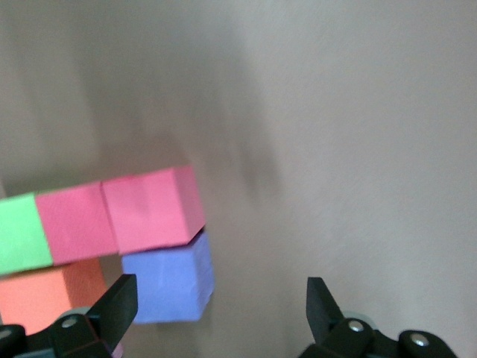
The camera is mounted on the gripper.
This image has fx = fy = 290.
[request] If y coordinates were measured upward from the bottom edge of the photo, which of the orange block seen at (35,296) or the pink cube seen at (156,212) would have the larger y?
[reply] the pink cube
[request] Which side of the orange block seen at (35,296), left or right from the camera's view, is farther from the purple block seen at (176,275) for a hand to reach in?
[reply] left
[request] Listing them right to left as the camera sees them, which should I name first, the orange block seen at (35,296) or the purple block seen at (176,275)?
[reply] the purple block
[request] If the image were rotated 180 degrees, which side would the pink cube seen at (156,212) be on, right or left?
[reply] right
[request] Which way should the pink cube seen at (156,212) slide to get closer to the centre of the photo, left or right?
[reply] right
